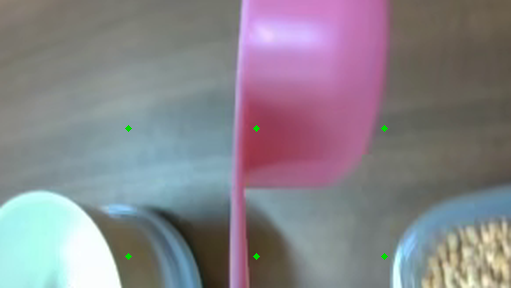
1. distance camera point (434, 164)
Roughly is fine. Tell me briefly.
36cm, roughly.
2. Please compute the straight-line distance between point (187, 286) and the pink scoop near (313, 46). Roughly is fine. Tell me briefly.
They're about 33cm apart.
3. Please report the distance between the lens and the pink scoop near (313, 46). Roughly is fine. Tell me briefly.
11cm, roughly.
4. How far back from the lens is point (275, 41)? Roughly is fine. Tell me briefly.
About 11cm from the camera.
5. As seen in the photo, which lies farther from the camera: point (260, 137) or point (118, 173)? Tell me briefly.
point (118, 173)
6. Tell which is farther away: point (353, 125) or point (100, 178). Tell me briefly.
That would be point (100, 178).
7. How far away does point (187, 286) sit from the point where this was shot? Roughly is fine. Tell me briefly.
It's roughly 41cm from the lens.
